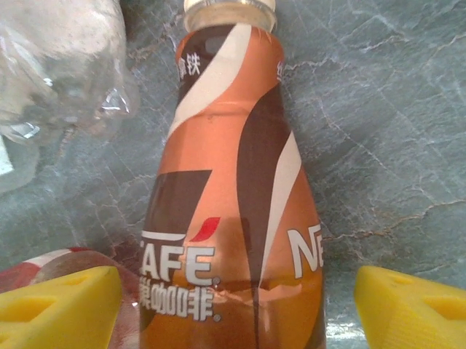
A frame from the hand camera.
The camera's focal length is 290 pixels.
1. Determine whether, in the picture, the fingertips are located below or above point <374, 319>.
above
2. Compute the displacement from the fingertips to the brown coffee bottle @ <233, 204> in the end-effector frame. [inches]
0.0 left, 1.3 up, 0.3 back
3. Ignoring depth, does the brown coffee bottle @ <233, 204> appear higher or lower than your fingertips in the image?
higher
